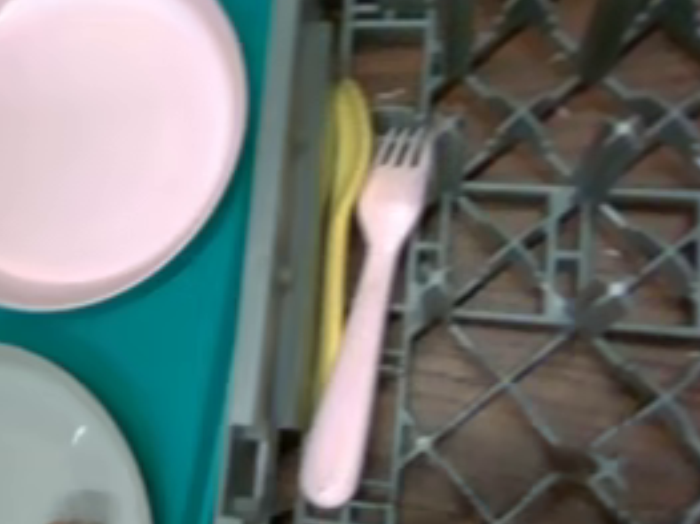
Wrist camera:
### Depth-wise, which is further back, point 347,482 or point 195,264? Tell me briefly.
I'd go with point 195,264.

### What is the Euclidean distance between point 262,222 and point 347,482? Tell me briefly.
10 centimetres or so.

### I want to know how far point 419,158 is from point 75,211. Tell me briefly.
Close to 16 centimetres.

### Point 419,158: more than 30 centimetres from the lens or not? Yes or no?
Yes

### Would you say point 688,182 sits under 18 centimetres away from the camera? Yes or no?
No

### Point 688,182 is how far from point 105,110? Tell me briefly.
approx 25 centimetres

### I'd like the distance from the camera to point 105,110. Tell me briefly.
Around 41 centimetres.

